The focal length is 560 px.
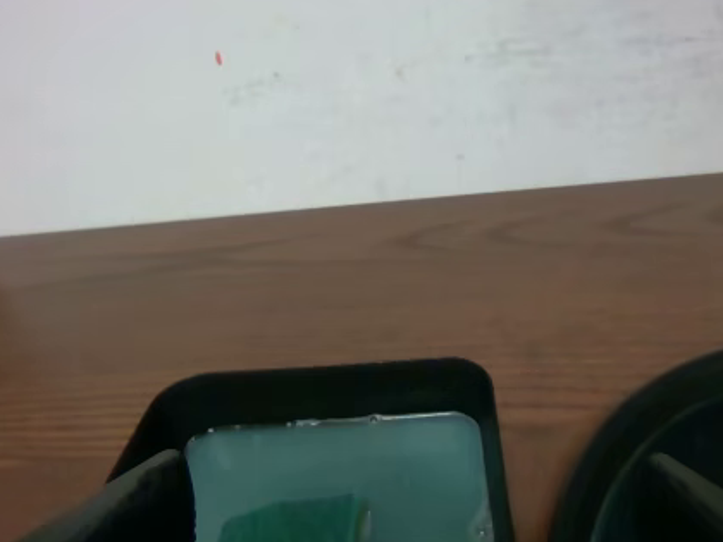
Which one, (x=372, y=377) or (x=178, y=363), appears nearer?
(x=372, y=377)

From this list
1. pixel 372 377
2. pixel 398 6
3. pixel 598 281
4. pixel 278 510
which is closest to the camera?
pixel 278 510

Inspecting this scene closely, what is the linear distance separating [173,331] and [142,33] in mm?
297

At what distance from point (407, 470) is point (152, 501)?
227mm

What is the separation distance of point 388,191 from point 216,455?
362 millimetres

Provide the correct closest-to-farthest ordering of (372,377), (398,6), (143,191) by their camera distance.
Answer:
1. (372,377)
2. (398,6)
3. (143,191)

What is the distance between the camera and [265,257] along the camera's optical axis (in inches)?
21.52

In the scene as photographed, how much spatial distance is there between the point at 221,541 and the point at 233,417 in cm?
9.7

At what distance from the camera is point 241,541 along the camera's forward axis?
9.63 inches

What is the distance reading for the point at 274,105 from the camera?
579 mm

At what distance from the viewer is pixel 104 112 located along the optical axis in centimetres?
60.0

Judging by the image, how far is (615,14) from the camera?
502 millimetres

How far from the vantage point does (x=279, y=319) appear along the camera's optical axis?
0.45m

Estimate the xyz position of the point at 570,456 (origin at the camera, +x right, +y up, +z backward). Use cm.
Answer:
(11.2, -10.0, -28.8)

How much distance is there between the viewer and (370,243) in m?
0.54

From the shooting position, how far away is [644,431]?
279 millimetres

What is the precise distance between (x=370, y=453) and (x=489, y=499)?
71mm

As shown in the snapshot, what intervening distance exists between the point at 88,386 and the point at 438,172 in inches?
14.93

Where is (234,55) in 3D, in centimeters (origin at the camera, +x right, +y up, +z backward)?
(-12.0, 20.8, -55.8)

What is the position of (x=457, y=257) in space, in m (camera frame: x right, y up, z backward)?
(0.085, 0.012, -0.491)

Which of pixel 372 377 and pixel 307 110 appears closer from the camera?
pixel 372 377

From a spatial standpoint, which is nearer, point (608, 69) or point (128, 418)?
point (128, 418)

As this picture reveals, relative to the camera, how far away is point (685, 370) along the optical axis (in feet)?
0.98
